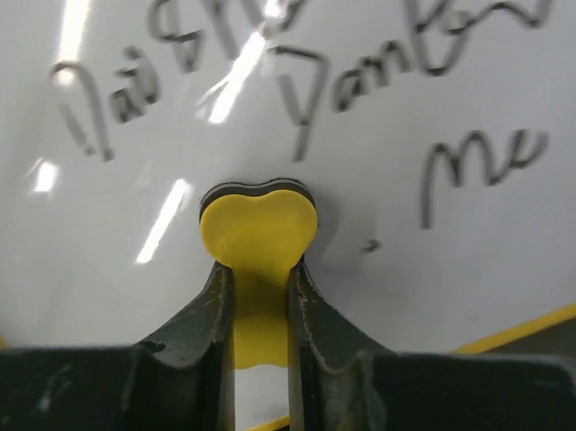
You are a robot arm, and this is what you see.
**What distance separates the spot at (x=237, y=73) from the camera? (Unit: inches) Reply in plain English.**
The z-distance from the camera to the spot at (x=237, y=73) is 5.2 inches.

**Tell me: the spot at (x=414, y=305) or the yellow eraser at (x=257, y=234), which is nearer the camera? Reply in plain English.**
For the spot at (x=414, y=305) versus the yellow eraser at (x=257, y=234), closer to the camera is the yellow eraser at (x=257, y=234).

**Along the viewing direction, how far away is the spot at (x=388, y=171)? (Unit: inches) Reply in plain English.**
Looking through the camera, the spot at (x=388, y=171) is about 5.7 inches away.

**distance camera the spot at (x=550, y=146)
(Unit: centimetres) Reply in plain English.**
Looking through the camera, the spot at (x=550, y=146) is about 13.9 centimetres away.

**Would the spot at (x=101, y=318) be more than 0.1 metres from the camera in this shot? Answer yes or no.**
yes

